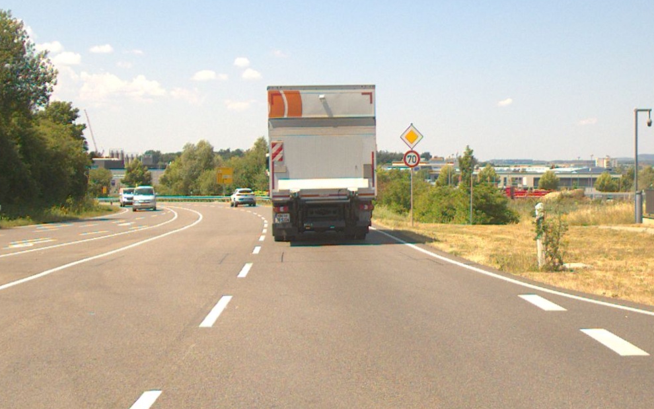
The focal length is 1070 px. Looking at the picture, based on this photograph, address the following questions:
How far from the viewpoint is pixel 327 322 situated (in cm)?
1085

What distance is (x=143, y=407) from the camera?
6.95 meters

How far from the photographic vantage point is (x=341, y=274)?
16.2 m

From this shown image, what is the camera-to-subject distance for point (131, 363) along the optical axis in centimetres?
867

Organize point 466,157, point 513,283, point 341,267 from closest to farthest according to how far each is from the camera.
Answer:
point 513,283 → point 341,267 → point 466,157

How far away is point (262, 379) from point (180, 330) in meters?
2.57

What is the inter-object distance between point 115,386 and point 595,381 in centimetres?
343

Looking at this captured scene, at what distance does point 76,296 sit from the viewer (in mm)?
13554

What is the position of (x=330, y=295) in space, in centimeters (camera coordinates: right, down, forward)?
(5, 108, 1333)

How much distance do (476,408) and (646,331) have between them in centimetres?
371

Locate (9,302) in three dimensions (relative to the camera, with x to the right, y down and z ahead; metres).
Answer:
(-3.81, 1.11, 13.11)

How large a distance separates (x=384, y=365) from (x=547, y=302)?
432 cm

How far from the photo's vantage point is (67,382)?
788 cm

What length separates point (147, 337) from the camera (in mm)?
9897

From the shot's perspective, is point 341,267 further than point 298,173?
No

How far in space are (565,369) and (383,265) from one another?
9.76 m

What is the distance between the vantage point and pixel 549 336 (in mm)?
9698

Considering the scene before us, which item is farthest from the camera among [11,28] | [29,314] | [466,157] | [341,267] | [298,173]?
[466,157]

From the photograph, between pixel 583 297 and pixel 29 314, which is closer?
pixel 29 314

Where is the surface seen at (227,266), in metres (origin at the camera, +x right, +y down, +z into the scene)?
(-1.70, 1.01, 18.44)

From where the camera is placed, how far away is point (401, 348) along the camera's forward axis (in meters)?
9.16

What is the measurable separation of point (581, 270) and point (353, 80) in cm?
960
